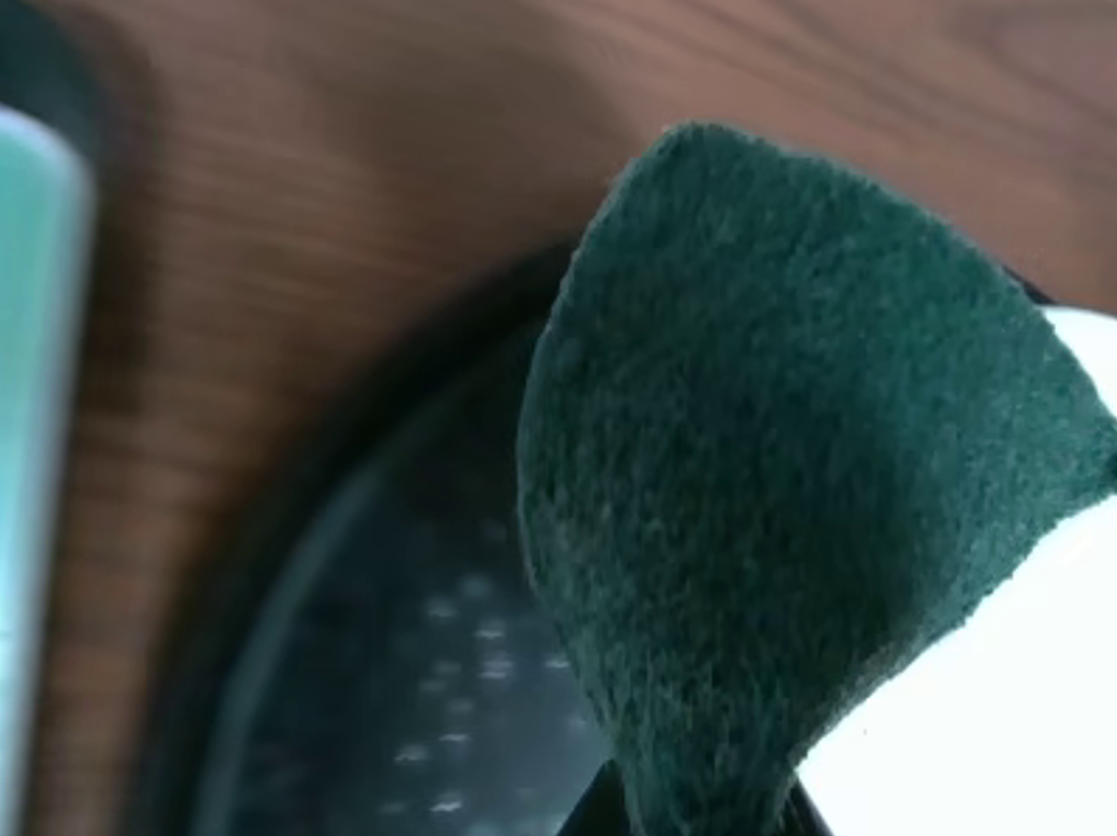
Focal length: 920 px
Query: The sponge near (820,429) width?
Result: 6.3cm
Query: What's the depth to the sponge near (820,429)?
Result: 9.3cm
